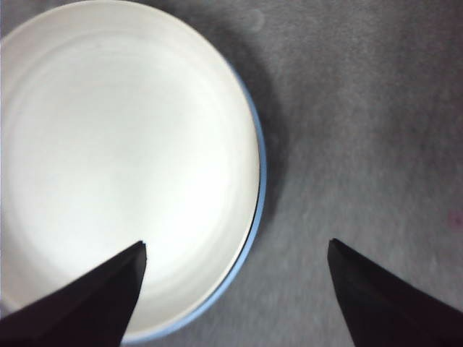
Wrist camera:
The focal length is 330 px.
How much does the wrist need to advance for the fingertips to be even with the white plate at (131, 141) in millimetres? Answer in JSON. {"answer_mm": 118}
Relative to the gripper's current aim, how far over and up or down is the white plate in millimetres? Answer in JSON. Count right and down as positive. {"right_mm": -75, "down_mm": -10}
